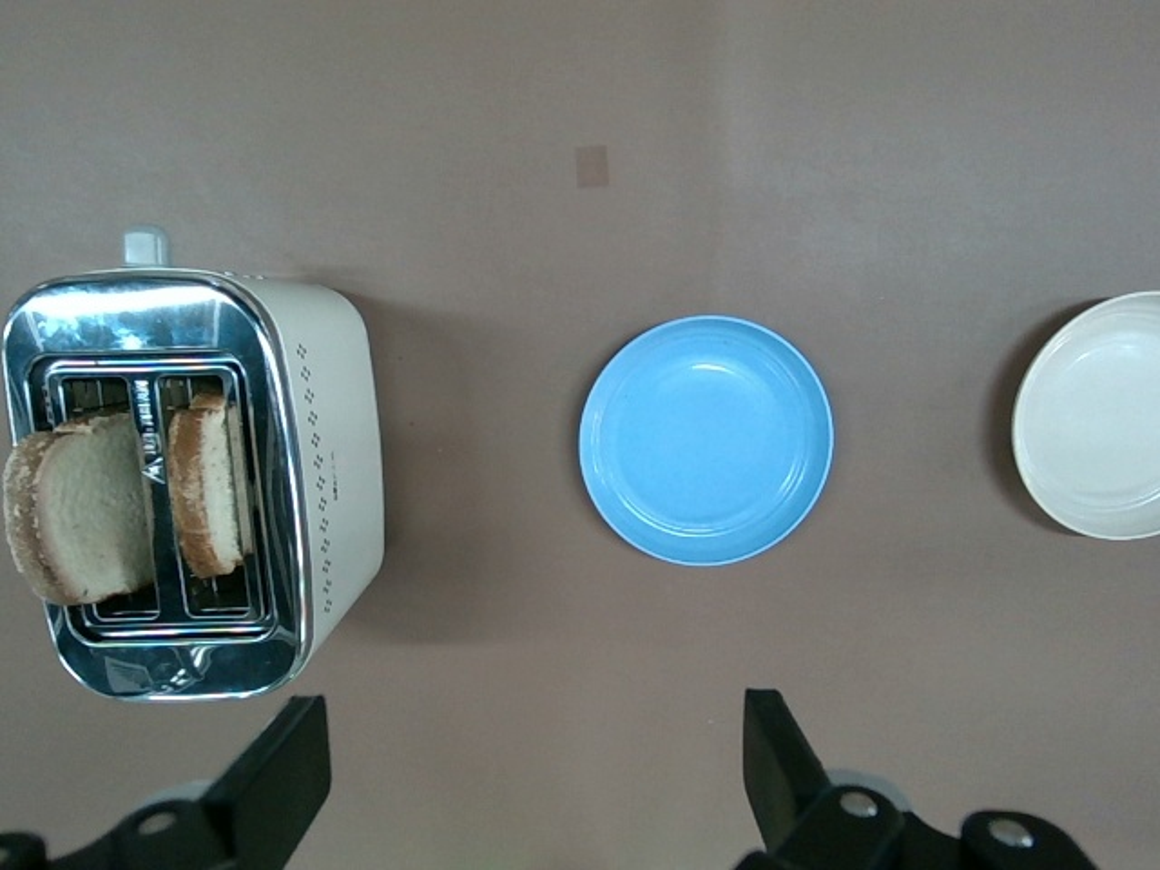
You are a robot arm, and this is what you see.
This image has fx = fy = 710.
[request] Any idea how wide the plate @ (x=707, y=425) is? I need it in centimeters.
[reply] 19.7 centimeters.
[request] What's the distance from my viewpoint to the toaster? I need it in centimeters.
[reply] 36.9 centimeters.
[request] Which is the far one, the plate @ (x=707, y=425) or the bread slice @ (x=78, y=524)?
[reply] The plate.
